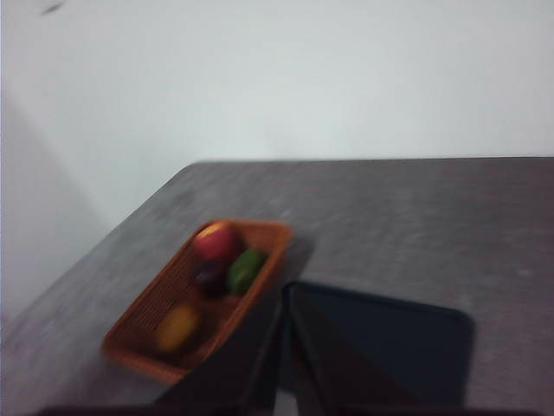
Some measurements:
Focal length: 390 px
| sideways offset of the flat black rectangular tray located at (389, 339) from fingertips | Right 13 cm |
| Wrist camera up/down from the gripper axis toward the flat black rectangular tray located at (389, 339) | Down |
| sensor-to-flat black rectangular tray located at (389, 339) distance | 49 cm |
